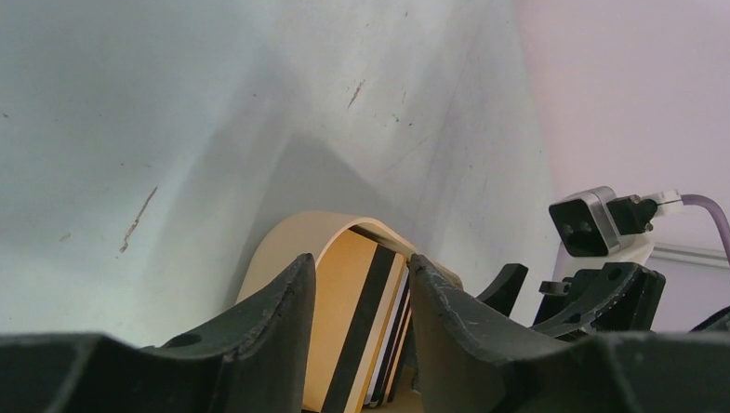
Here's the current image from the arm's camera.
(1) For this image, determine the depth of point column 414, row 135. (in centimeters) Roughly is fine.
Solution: 30cm.
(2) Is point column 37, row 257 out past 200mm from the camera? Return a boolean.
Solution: False
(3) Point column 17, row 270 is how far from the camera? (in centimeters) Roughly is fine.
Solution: 12cm.
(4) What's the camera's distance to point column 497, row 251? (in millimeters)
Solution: 510mm.
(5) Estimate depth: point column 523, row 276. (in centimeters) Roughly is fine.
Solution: 30cm.
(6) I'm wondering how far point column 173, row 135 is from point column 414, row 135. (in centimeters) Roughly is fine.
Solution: 19cm.
